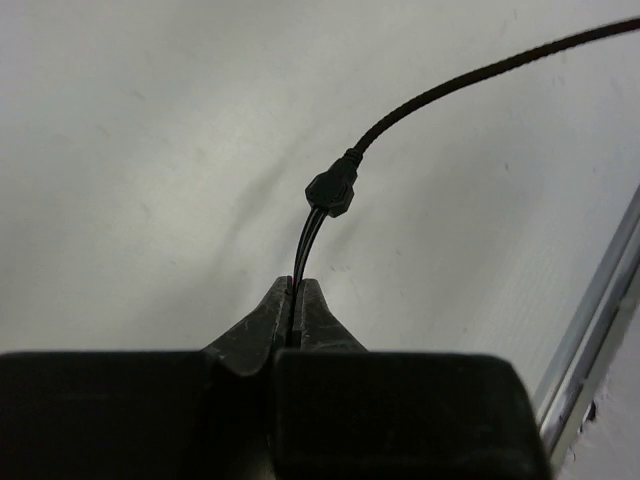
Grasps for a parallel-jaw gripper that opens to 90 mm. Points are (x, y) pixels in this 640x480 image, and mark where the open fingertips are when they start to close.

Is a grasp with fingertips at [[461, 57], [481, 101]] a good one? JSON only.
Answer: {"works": true}

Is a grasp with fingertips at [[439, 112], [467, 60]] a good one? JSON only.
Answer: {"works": false, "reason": "slips"}

